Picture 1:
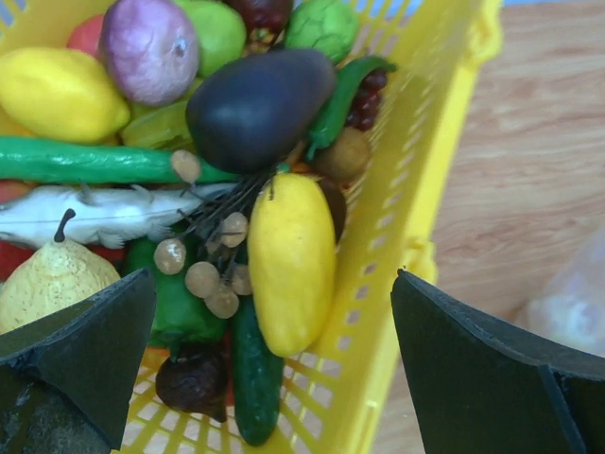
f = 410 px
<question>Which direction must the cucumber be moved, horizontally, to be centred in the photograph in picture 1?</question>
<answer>Right.</answer>
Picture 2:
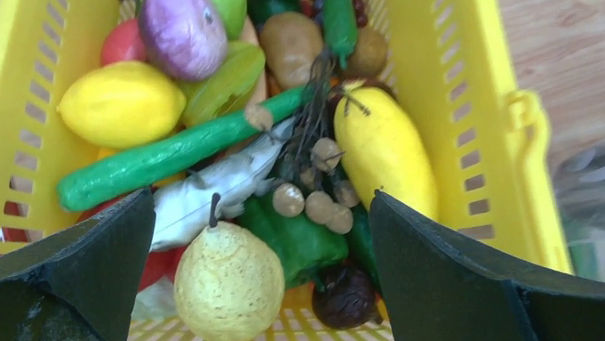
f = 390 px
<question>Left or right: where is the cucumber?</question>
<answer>Left.</answer>
